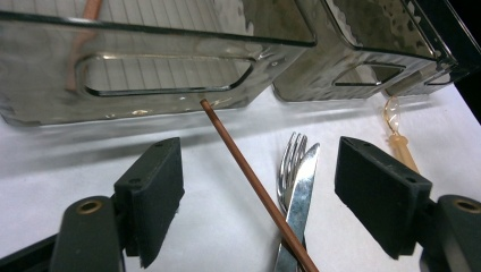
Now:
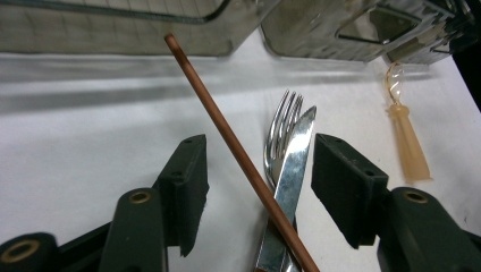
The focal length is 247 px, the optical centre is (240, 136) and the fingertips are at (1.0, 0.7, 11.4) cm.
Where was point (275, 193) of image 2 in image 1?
[286, 217]
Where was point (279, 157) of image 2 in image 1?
[289, 186]
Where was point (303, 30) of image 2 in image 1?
[306, 81]
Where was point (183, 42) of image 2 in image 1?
[212, 102]
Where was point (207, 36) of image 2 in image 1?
[230, 97]
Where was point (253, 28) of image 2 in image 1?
[265, 87]
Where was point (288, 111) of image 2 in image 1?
[296, 148]
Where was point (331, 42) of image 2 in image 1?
[330, 88]
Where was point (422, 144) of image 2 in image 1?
[422, 170]
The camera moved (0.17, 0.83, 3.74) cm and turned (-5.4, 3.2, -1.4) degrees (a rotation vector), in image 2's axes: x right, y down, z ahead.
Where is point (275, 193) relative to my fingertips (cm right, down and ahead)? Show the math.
Same point in image 1: (286, 217)
Lens distortion: small
Corrected for the turn = (286, 217) rotated by (5.4, -3.2, 1.4) degrees = (269, 192)
Parallax in x = 269 - 275 = -6 px, too small to triangulate
Depth by eye ≈ 13.7 cm
Right of the camera = (x - centre x) · depth / focal length = (275 - 240) · 13.7 / 247 = 1.9 cm
Down from the camera = (y - centre y) · depth / focal length = (193 - 136) · 13.7 / 247 = 3.2 cm
Offset = (right, down, depth) - fingertips = (1.9, 3.2, 13.7) - (1.0, 0.7, 11.4) = (0.9, 2.5, 2.3) cm
Is that point where the fingertips would close? no
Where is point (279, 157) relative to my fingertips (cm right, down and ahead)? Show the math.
Same point in image 1: (289, 186)
Lens distortion: small
Corrected for the turn = (289, 186) rotated by (5.4, -3.2, 1.4) degrees = (273, 163)
Parallax in x = 273 - 279 = -6 px, too small to triangulate
Depth by eye ≈ 15.0 cm
Right of the camera = (x - centre x) · depth / focal length = (279 - 240) · 15.0 / 247 = 2.4 cm
Down from the camera = (y - centre y) · depth / focal length = (157 - 136) · 15.0 / 247 = 1.3 cm
Offset = (right, down, depth) - fingertips = (2.4, 1.3, 15.0) - (1.0, 0.7, 11.4) = (1.4, 0.6, 3.6) cm
Is that point where the fingertips would close? no
